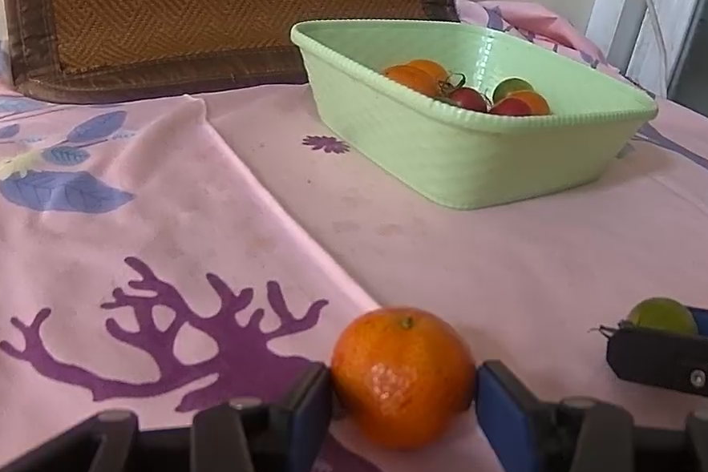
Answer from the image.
orange mandarin position in the image: (402, 377)
green tomato (x, y): (662, 314)
light green basket (x, y): (478, 159)
